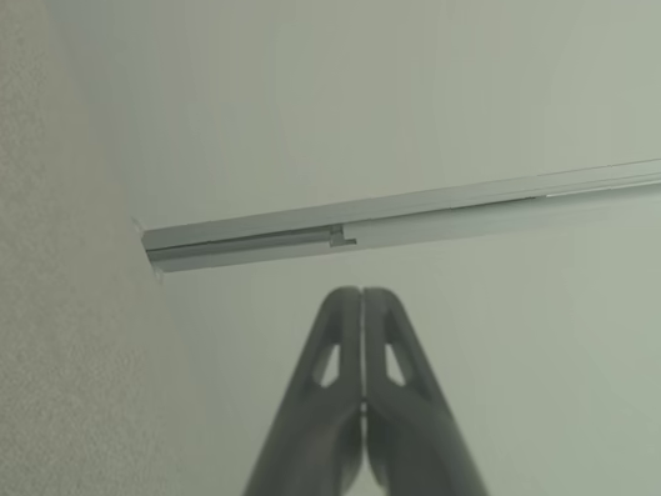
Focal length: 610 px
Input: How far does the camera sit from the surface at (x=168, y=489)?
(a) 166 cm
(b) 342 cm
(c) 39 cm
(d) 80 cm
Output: (c) 39 cm
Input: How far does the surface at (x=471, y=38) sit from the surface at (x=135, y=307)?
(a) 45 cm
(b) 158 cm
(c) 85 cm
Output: (a) 45 cm
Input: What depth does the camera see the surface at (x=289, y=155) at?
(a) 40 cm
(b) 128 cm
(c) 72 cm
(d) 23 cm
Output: (c) 72 cm
